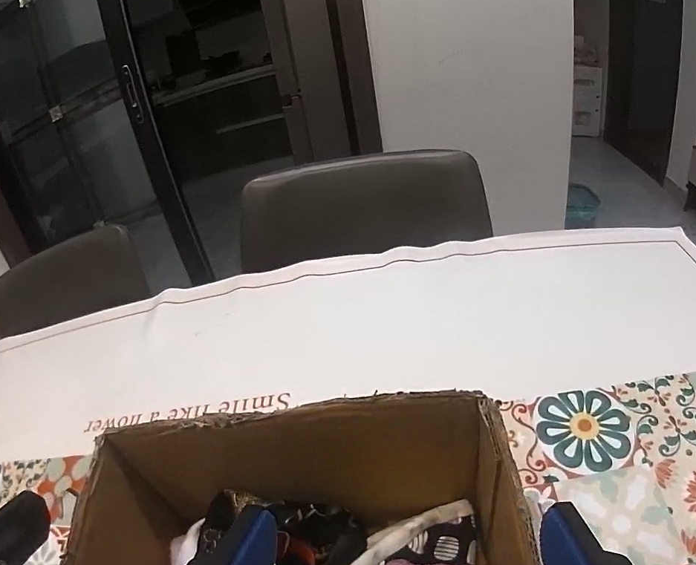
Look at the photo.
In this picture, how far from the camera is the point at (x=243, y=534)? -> Roughly 3.7 in from the viewpoint.
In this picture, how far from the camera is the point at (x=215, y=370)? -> Roughly 20.3 in from the viewpoint.
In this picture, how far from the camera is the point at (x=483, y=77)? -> Roughly 48.9 in from the viewpoint.
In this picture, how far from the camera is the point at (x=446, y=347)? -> Roughly 18.6 in from the viewpoint.
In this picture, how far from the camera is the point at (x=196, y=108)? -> Roughly 127.1 in from the viewpoint.
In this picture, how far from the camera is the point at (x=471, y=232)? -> Roughly 26.3 in from the viewpoint.
